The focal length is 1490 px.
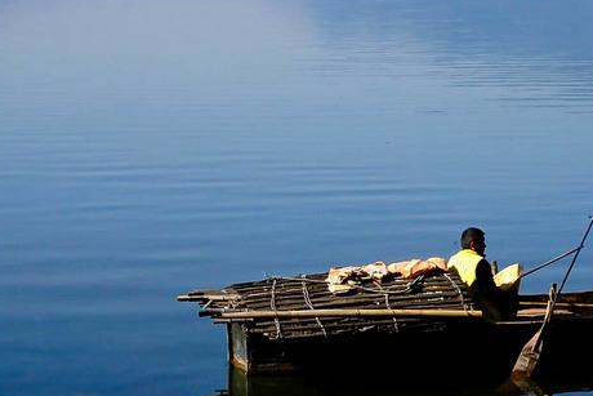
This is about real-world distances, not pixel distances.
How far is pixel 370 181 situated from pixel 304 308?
10.3 meters

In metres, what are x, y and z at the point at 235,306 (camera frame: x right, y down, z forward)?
(-0.56, 0.98, 13.58)

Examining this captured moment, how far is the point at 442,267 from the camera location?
14069 millimetres

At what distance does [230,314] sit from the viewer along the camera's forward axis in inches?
524

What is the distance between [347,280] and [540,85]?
22.9 meters

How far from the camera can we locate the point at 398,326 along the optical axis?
1329 cm

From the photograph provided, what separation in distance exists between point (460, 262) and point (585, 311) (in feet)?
5.71

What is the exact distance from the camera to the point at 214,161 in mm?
25704

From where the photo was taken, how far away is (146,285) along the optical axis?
17.7m

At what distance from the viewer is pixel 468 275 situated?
44.7ft

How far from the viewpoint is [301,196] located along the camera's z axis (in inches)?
889

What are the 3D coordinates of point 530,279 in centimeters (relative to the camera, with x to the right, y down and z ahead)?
(272, 94, 1718)

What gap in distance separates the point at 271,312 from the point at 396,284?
1.36 m

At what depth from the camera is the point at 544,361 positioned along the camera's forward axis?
13785mm

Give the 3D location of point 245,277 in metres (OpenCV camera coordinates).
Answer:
(-0.61, 0.95, 17.82)

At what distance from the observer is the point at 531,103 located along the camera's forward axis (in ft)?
106
